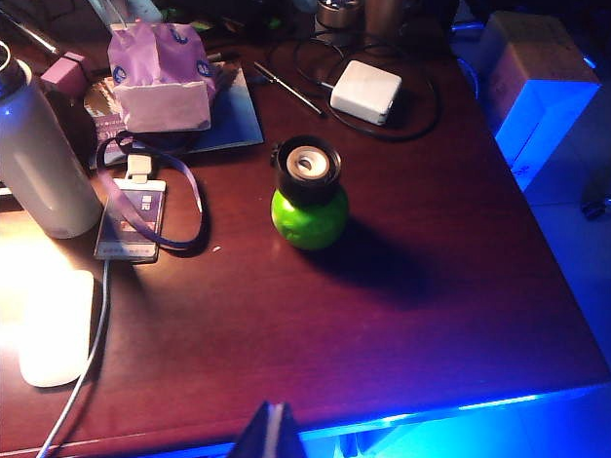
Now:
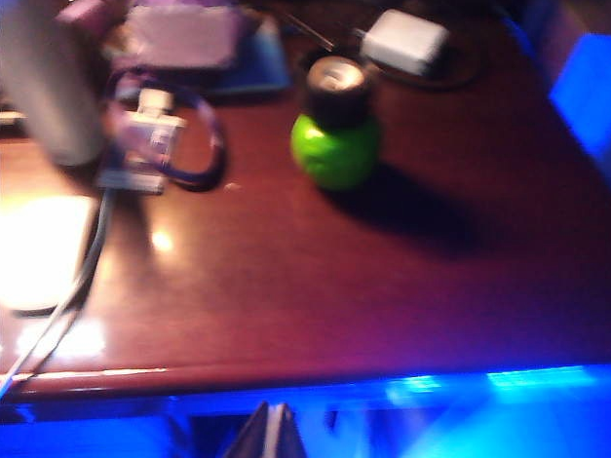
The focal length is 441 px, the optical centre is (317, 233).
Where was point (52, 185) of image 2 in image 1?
[53, 260]
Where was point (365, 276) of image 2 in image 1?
[339, 329]
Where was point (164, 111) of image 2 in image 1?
[149, 176]
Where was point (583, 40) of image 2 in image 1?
[525, 83]
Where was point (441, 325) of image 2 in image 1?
[404, 371]
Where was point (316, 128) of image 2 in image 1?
[290, 204]
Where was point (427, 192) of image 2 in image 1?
[389, 245]
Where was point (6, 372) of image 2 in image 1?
[40, 446]
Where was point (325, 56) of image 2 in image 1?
[296, 142]
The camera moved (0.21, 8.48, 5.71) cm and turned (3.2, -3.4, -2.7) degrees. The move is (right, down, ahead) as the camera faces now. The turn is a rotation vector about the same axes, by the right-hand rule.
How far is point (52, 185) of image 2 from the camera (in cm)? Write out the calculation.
Match in image 1: (53, 260)
Lens distortion: small
With the camera's turn undone = (53, 260) rotated by (-3.2, 3.4, 2.7) degrees = (85, 272)
Shift in y = 272 - 185 = 87 px
Pixels from centre = 272 - 233 = 39 px
Depth = (focal length · move down - pixels from centre · move ahead) / shift = (441 · 8.48 - 39 · 5.71) / 87 = (3739.68 - 222.69) / 87 = 3516.99 / 87 = 40.4 cm
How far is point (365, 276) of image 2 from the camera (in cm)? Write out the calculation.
Match in image 1: (339, 329)
Lens distortion: small
With the camera's turn undone = (339, 329) rotated by (-3.2, 3.4, 2.7) degrees = (361, 357)
Shift in y = 357 - 276 = 81 px
Pixels from centre = 357 - 233 = 124 px
Depth = (focal length · move down - pixels from centre · move ahead) / shift = (441 · 8.48 - 124 · 5.71) / 81 = (3739.68 - 708.04) / 81 = 3031.64 / 81 = 37.4 cm
